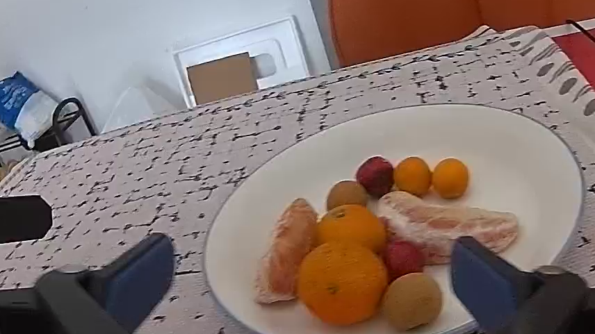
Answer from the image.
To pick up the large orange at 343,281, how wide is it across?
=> Roughly 4.0 cm.
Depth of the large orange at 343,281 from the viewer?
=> Roughly 22.4 cm.
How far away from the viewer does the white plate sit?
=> Roughly 27.8 cm.
